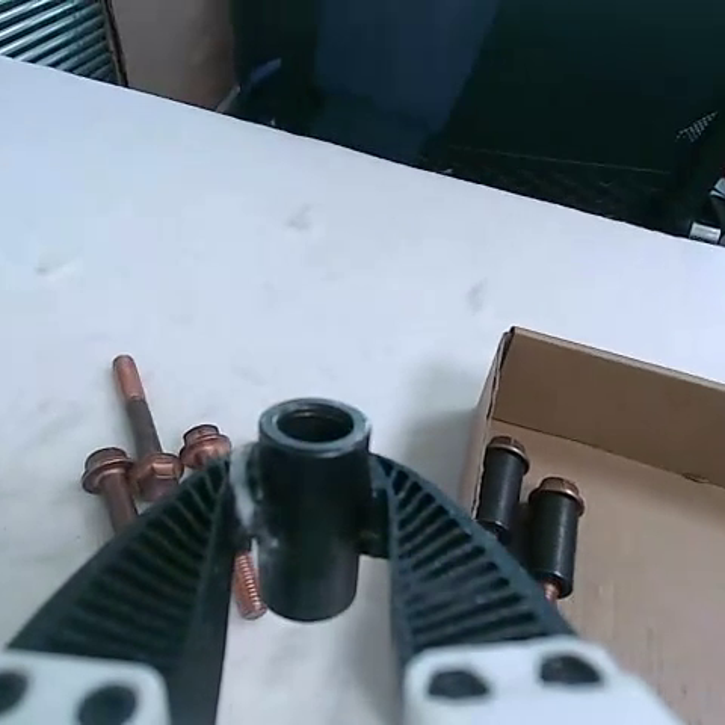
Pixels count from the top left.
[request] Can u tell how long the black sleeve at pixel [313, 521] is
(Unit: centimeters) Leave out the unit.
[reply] 4.0
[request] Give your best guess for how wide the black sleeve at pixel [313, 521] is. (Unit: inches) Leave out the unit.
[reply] 0.9
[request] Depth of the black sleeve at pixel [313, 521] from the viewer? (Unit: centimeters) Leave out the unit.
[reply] 11.4
